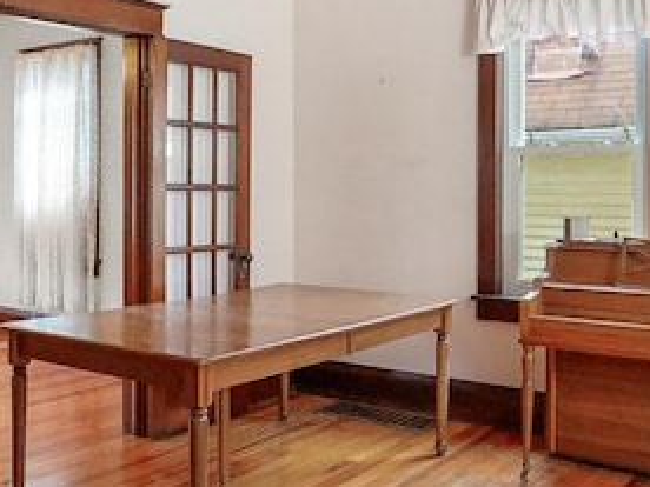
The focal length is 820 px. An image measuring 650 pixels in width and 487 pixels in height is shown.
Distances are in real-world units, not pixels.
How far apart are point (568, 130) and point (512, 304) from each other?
97 centimetres

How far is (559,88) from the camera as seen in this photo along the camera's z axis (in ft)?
14.5

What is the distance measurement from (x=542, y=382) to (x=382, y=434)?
2.83 feet

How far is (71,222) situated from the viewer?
21.3ft

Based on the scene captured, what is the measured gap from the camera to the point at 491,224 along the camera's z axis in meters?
4.55

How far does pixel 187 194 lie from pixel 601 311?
2.21m

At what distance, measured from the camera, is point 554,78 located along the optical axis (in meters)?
4.44

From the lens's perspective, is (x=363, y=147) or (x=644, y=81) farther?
(x=363, y=147)

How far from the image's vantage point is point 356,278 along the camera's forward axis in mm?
5055

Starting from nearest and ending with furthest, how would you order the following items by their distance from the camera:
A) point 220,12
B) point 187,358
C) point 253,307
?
1. point 187,358
2. point 253,307
3. point 220,12

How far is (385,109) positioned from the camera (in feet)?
16.0

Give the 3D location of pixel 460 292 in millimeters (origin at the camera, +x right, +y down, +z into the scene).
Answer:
(748, 269, 4682)

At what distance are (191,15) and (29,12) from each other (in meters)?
1.06

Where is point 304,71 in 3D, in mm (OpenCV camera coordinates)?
(-135, -1102, 5171)

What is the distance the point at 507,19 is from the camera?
4.37m

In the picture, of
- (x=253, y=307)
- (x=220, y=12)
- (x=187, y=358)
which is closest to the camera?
(x=187, y=358)

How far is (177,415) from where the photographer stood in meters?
4.30

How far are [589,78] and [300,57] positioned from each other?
1.79 metres

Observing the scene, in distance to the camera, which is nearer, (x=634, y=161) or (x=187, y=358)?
(x=187, y=358)

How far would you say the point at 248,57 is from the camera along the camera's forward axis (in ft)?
15.8

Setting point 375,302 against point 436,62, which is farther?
point 436,62

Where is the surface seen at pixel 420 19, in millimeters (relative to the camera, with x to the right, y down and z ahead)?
(545, -1302, 4734)

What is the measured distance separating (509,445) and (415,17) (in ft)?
7.91
